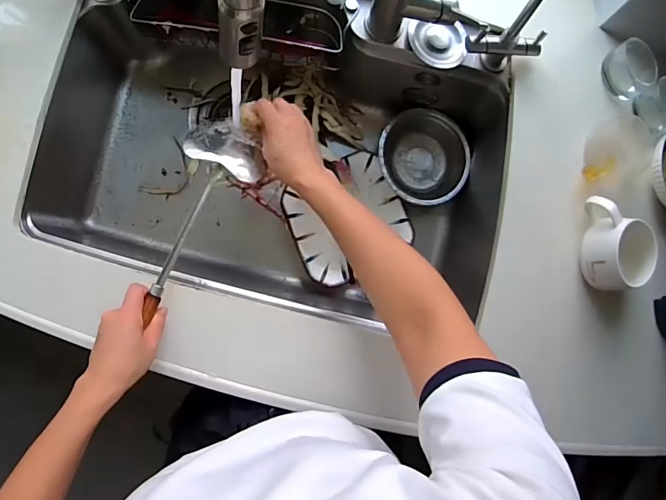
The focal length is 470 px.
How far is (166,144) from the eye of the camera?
753 millimetres

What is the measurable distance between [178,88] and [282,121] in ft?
1.068

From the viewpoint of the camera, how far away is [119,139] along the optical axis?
74.0 centimetres

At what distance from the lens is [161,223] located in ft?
2.466

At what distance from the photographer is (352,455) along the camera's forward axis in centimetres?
32.0

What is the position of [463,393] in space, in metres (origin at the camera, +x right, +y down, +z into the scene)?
(0.097, 0.099, 0.314)

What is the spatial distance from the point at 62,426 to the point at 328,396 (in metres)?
0.318

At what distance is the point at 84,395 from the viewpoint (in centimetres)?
41.1

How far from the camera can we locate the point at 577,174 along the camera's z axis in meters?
0.570

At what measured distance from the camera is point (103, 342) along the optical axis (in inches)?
17.62

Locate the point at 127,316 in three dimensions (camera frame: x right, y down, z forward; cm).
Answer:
(-21.4, 7.3, 46.1)

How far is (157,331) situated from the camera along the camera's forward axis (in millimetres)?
488

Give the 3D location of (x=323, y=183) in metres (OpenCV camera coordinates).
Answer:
(-0.010, -0.073, 0.523)

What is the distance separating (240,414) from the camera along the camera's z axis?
0.530 m
